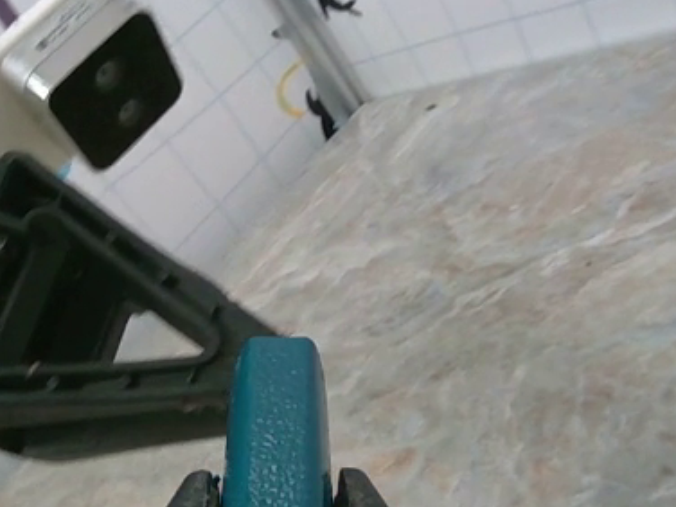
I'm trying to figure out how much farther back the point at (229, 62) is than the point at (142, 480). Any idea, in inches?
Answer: 13
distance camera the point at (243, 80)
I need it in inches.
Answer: 34
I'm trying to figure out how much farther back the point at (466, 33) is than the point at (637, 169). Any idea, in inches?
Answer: 11
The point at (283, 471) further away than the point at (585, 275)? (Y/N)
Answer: N
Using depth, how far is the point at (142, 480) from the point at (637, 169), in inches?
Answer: 16
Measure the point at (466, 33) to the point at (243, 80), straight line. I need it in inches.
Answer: 11
